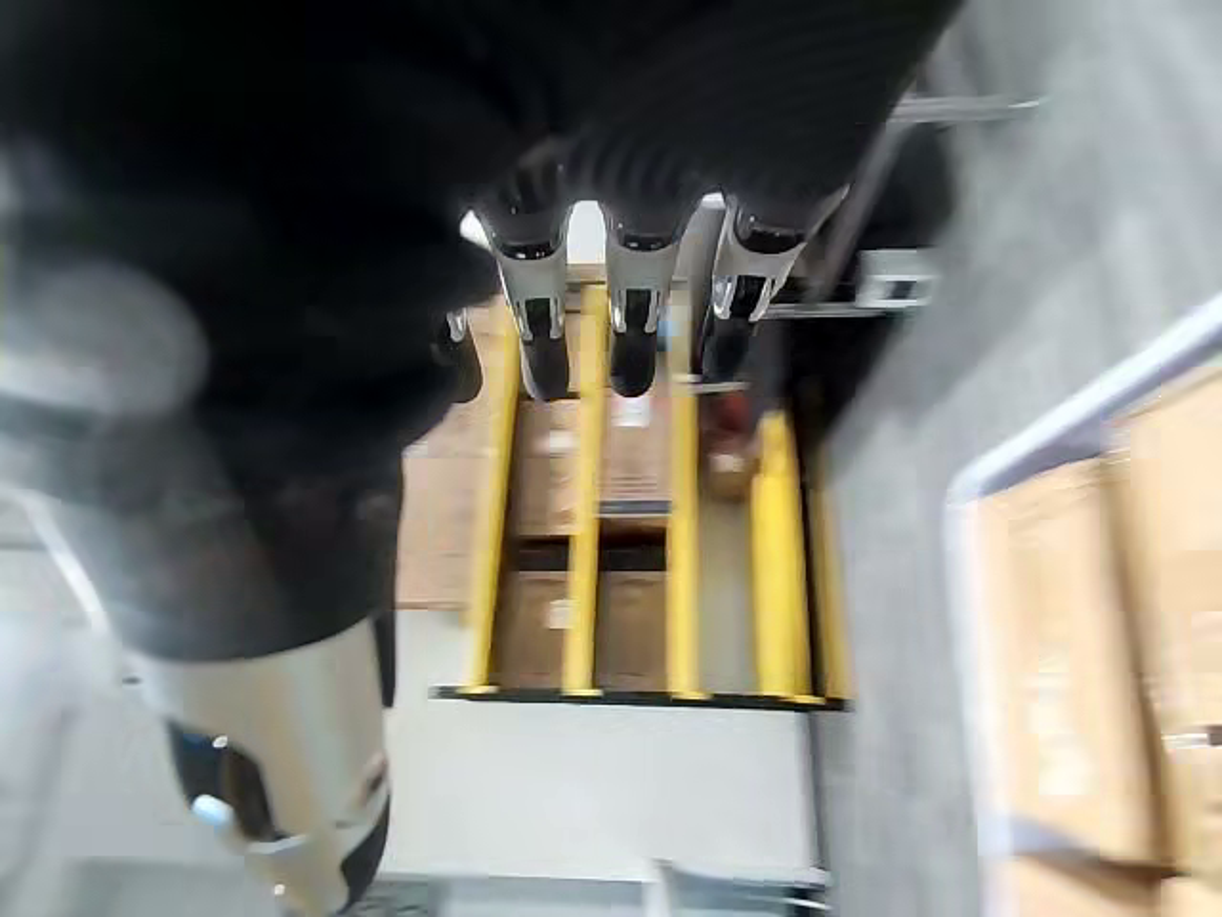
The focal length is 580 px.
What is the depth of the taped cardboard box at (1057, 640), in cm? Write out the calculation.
Real span ~ 26.3 cm
Endpoints: (1037, 477), (1083, 846)
Span in the image = sqrt((1083 - 1037)**2 + (846 - 477)**2) = 372 px
Distance from the camera = focal length * real span / span in the image = 580 * 26.3 / 372 = 41.0 cm
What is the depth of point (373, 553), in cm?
7.7
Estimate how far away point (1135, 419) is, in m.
0.367
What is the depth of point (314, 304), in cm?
5.2
